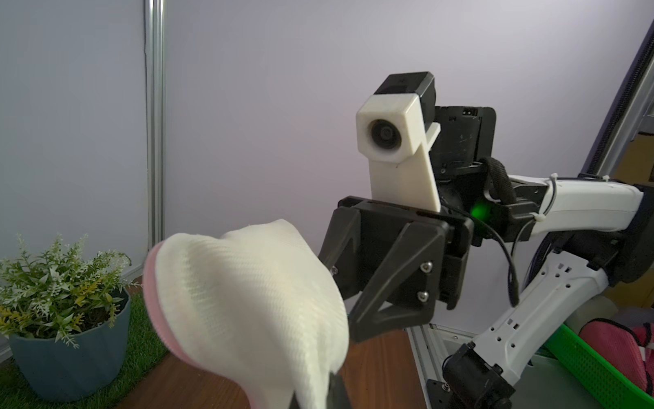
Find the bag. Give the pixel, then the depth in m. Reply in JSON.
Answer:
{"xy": [248, 299], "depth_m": 0.080}

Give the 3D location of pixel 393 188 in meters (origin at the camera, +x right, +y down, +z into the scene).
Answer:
(0.048, -0.010, 0.204)

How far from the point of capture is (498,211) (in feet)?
0.87

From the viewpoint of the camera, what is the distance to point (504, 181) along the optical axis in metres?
0.27

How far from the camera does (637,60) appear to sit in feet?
1.78

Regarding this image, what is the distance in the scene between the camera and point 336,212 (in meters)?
0.21

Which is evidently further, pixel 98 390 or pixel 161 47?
pixel 161 47

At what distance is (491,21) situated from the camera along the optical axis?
1.815 feet

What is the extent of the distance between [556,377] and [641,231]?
44.1 cm

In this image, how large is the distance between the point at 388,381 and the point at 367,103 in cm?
51.9

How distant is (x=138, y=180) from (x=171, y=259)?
2.203ft

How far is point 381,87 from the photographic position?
7.09 inches

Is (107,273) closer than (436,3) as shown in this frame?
Yes

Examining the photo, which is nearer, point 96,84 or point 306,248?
point 306,248

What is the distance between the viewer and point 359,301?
14.6 centimetres

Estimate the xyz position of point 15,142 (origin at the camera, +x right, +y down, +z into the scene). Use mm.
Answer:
(-458, -85, 394)

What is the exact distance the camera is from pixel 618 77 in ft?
1.82

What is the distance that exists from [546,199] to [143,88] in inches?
29.07
